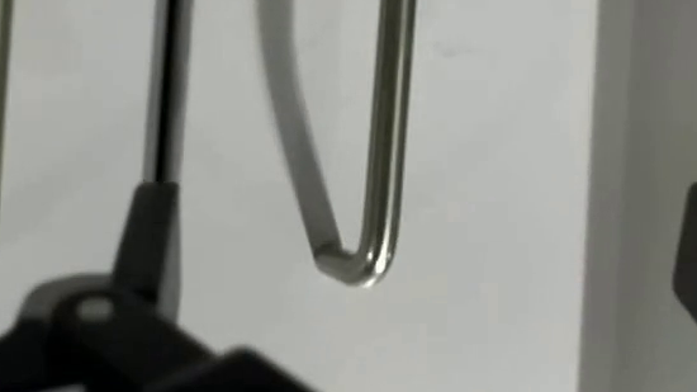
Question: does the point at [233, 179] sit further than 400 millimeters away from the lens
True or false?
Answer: False.

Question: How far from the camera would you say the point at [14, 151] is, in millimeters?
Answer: 211 millimeters.

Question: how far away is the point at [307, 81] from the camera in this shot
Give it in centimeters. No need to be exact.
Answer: 24 centimeters.

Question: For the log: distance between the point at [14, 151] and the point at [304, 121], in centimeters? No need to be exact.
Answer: 7 centimeters.

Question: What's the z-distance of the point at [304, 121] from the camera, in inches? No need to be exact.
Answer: 9 inches.

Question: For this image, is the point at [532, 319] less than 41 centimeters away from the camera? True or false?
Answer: True.

